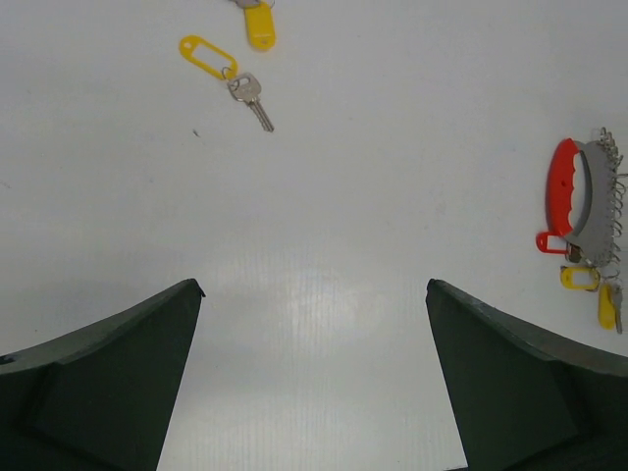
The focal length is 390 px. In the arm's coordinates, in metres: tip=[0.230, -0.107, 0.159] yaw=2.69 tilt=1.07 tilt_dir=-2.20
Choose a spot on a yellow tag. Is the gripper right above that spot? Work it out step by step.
Yellow tag: at (260, 26)
Going straight down, the gripper lands at: (252, 293)
Gap right in the image ≈ 0.000 m
Gap up in the image ≈ 0.222 m
Image right, in the arm's axes = (cos(yaw), sin(yaw)) = (cos(2.69), sin(2.69)) = (-0.900, 0.436)
Image up, in the arm's axes = (-sin(yaw), cos(yaw)) = (-0.436, -0.900)
Move = gap right × image right + gap up × image up = 0.000 × (-0.900, 0.436) + 0.222 × (-0.436, -0.900) = (-0.097, -0.200) m
Target = tip + move = (0.230, -0.107) + (-0.097, -0.200) = (0.133, -0.307) m
Distance to move = √((-0.097)² + (-0.200)²) = 0.222 m
Lined up (within 0.02 m)? 0.222 ≥ 0.02, so no
